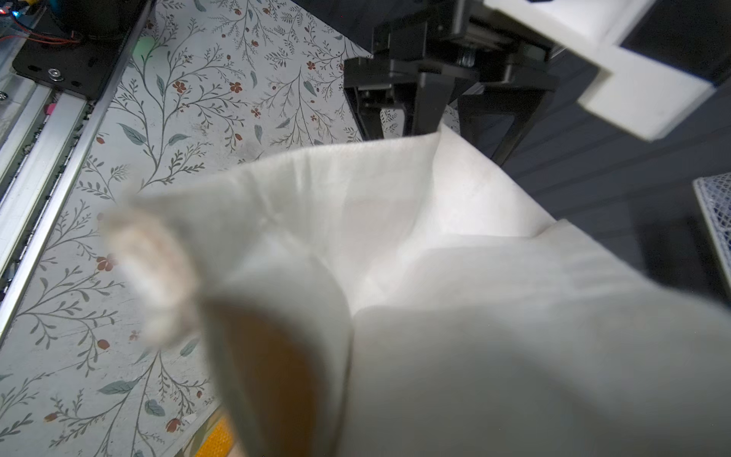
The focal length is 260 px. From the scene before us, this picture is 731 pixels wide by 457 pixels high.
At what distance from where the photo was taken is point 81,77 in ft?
0.990

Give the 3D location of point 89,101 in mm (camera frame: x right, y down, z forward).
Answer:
(-323, -139, 311)

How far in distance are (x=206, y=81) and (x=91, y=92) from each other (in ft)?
0.439

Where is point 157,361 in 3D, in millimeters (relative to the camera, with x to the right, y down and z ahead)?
(-219, 143, 285)

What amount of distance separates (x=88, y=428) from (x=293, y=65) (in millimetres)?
535

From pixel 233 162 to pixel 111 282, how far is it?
0.644 ft

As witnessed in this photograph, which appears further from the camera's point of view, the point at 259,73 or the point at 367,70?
the point at 259,73

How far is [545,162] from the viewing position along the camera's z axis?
57.5 centimetres

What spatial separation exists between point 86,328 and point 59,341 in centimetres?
2.0

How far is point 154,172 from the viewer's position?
325mm

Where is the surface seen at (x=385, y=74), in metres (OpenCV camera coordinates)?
(0.016, -0.073, 0.133)

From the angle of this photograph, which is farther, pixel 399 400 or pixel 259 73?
pixel 259 73

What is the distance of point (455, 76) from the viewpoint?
5.23 inches

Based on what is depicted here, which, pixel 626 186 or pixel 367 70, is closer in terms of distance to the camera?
pixel 367 70

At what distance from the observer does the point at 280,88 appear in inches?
17.78

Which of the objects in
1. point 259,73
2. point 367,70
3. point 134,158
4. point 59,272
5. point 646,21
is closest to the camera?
point 646,21

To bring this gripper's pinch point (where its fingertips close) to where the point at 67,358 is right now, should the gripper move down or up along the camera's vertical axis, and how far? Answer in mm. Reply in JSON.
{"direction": "down", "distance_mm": 73}

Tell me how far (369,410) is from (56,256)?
363mm

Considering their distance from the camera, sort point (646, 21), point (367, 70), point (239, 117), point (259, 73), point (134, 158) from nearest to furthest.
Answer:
point (646, 21) → point (367, 70) → point (134, 158) → point (239, 117) → point (259, 73)

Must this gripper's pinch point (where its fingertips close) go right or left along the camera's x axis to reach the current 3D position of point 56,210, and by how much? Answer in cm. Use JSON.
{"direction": "left", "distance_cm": 31.8}

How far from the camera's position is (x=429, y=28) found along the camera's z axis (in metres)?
0.125

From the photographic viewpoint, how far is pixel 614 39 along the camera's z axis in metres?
0.099

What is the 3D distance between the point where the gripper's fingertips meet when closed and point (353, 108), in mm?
134

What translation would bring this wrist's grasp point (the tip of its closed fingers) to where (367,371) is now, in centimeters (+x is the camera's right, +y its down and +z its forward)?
(0.5, 0.4, 0.7)

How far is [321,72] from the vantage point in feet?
1.679

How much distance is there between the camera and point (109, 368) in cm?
26.4

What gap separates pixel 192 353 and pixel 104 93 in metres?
0.318
